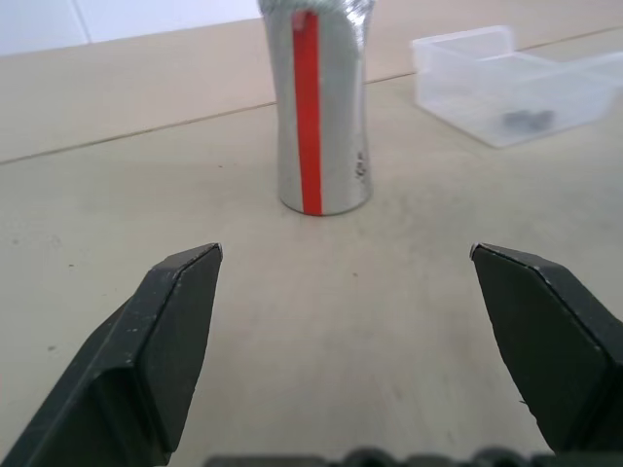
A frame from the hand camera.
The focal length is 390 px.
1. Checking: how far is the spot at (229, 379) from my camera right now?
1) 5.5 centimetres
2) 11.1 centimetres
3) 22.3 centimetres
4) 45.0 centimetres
2)
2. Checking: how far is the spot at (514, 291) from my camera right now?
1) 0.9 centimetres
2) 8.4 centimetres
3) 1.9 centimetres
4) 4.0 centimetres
2)
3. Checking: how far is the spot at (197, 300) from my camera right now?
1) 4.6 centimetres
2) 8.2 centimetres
2)
